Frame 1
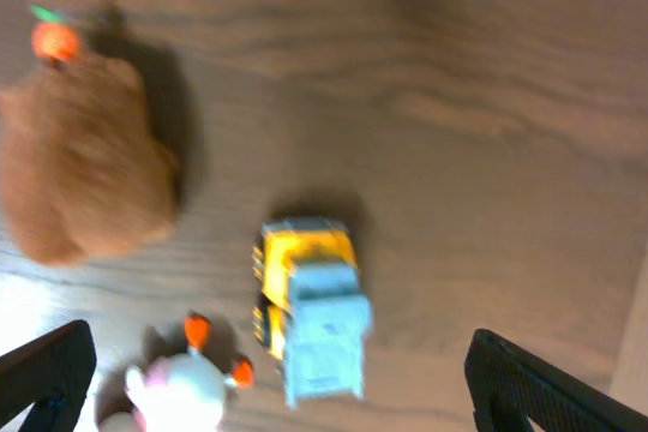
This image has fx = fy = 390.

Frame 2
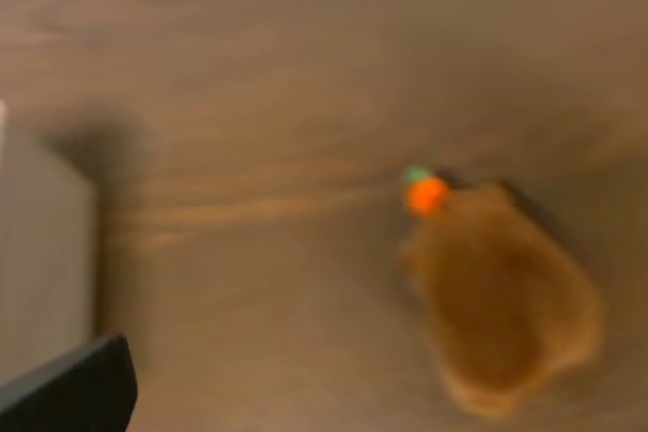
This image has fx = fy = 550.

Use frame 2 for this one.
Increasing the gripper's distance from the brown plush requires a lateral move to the left.
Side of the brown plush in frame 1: left.
